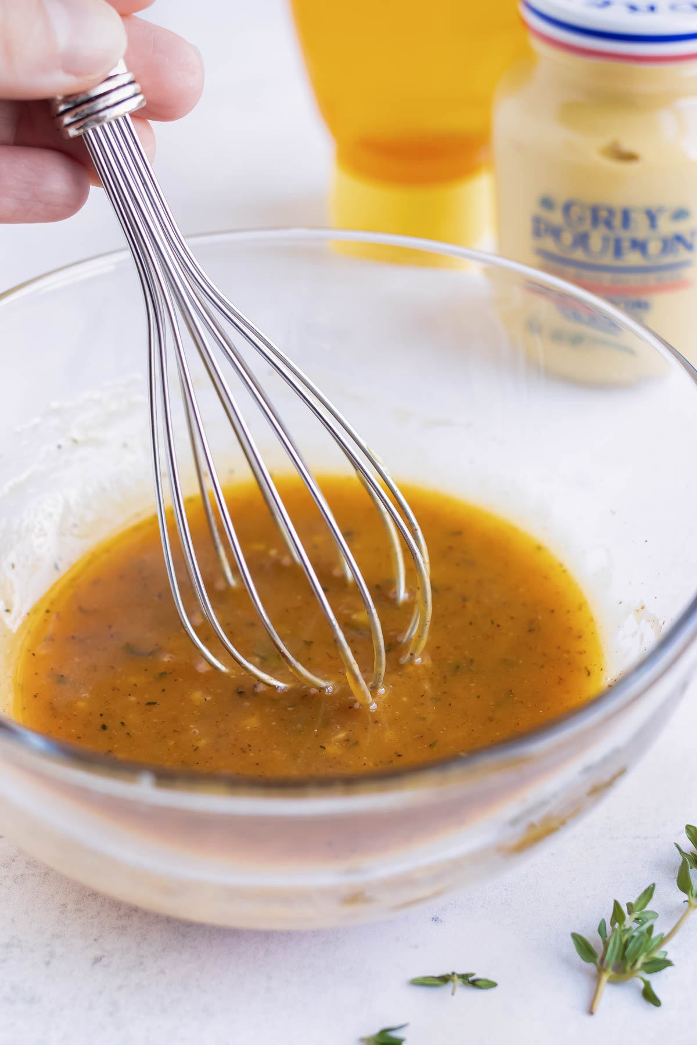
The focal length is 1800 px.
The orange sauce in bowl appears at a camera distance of 35.0 cm.
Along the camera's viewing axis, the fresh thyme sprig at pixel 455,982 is 31.8 cm out.
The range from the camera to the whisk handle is 32.0 cm.
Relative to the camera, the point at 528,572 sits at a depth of 39.9 cm.
